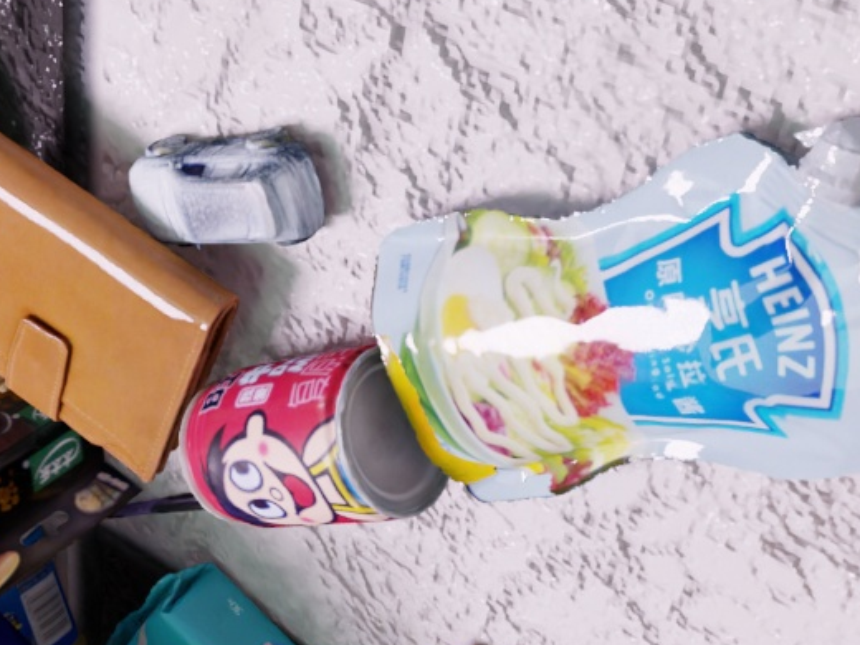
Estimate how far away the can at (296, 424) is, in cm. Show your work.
Edges: (183, 475), (446, 475)
True span ≈ 10.2 cm
Span in pixels = 446 − 183 = 263 px
Focal length ≈ 1520 px
Depth = focal length × true span ÷ span in pixels = 1520 × 10.2 ÷ 263 = 59.0 cm
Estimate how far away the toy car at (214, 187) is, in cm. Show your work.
Edges: (128, 187), (322, 187)
True span ≈ 7.4 cm
Span in pixels = 322 − 128 = 194 px
Depth = focal length × true span ÷ span in pixels = 1520 × 7.4 ÷ 194 = 58.0 cm
